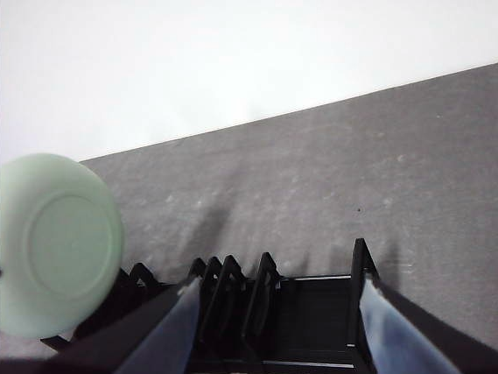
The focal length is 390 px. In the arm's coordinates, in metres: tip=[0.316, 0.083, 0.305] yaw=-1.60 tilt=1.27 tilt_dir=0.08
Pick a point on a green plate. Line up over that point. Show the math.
Green plate: pixel (55, 242)
Where the gripper would land: below the image
Offset right in the image ≈ -0.256 m
Offset up in the image ≈ 0.183 m
Image right, in the arm's axes = (cos(yaw), sin(yaw)) = (cos(-1.60), sin(-1.60)) = (-0.029, -1.000)
Image up, in the arm's axes = (-sin(yaw), cos(yaw)) = (1.000, -0.029)
Move = offset right × image right + offset up × image up = -0.256 × (-0.029, -1.000) + 0.183 × (1.000, -0.029) = (0.190, 0.251) m
New position = tip + move = (0.316, 0.083) + (0.190, 0.251) = (0.506, 0.334) m
Distance to move = √(0.190² + 0.251²) = 0.315 m
Lined up before moving (within 0.02 m)? 0.315 ≥ 0.02, so no
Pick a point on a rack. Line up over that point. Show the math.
Rack: pixel (309, 324)
Where the gripper would land: below the image
Offset right in the image ≈ -0.062 m
Offset up in the image ≈ 0.173 m
Image right, in the arm's axes = (cos(yaw), sin(yaw)) = (cos(-1.60), sin(-1.60)) = (-0.029, -1.000)
Image up, in the arm's axes = (-sin(yaw), cos(yaw)) = (1.000, -0.029)
Move = offset right × image right + offset up × image up = -0.062 × (-0.029, -1.000) + 0.173 × (1.000, -0.029) = (0.175, 0.057) m
New position = tip + move = (0.316, 0.083) + (0.175, 0.057) = (0.491, 0.140) m
Distance to move = √(0.175² + 0.057²) = 0.184 m
Lined up before moving (within 0.02 m)? 0.184 ≥ 0.02, so no
